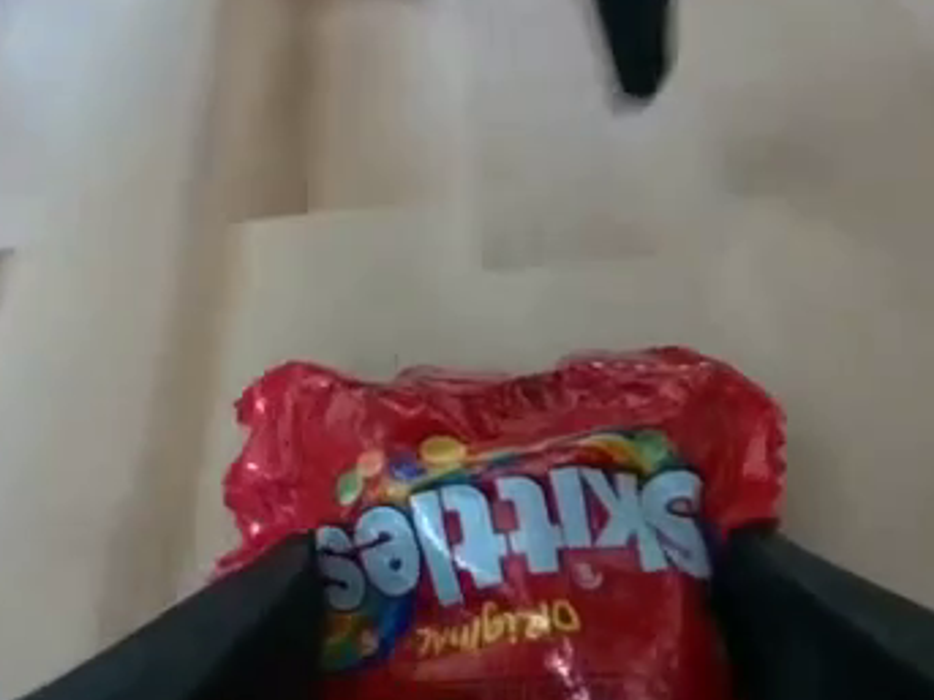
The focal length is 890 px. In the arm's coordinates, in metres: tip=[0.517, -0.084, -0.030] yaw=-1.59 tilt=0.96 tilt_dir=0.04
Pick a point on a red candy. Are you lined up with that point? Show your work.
Red candy: pixel (507, 600)
Going straight down, the gripper lands at: (527, 571)
Offset right in the image ≈ -0.002 m
Offset up in the image ≈ -0.007 m
Image right, in the arm's axes = (cos(yaw), sin(yaw)) = (cos(-1.59), sin(-1.59)) = (-0.019, -1.000)
Image up, in the arm's axes = (-sin(yaw), cos(yaw)) = (1.000, -0.019)
Move = offset right × image right + offset up × image up = -0.002 × (-0.019, -1.000) + (-0.007) × (1.000, -0.019) = (-0.007, 0.002) m
Target = tip + move = (0.517, -0.084) + (-0.007, 0.002) = (0.510, -0.082) m
Length of the move = √((-0.007)² + 0.002²) = 0.007 m
Lined up (within 0.02 m)? 0.007 < 0.02, so yes
